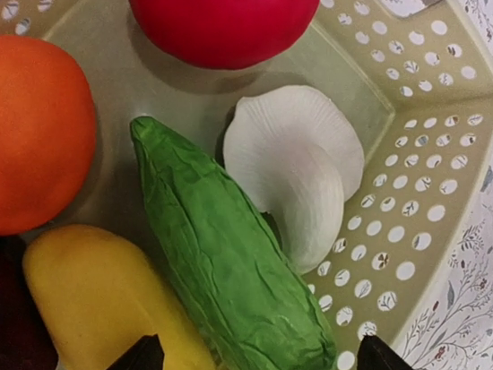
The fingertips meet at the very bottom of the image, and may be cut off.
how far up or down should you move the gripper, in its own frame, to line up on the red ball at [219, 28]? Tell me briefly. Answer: It's 10.0 cm up in the gripper's frame.
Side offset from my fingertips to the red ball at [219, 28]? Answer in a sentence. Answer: The off-center distance of the red ball at [219, 28] from the gripper centerline is 1.4 cm to the left.
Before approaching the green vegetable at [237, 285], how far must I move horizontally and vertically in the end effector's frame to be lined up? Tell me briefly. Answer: Move 0.7 cm to the left and 2.0 cm up.
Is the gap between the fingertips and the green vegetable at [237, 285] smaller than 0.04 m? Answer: Yes.
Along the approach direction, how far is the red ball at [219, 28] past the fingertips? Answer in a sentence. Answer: Measured along the approach axis, the fingertips are short of the red ball at [219, 28] by 4.9 cm.
